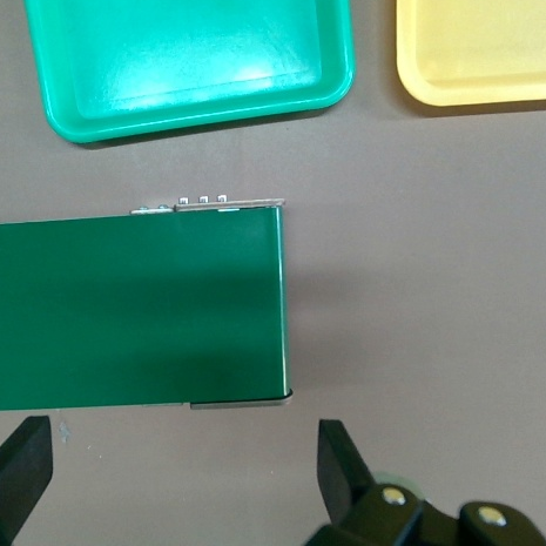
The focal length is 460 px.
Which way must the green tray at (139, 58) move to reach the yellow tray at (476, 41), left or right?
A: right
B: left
A
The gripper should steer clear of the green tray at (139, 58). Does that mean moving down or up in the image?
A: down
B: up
A
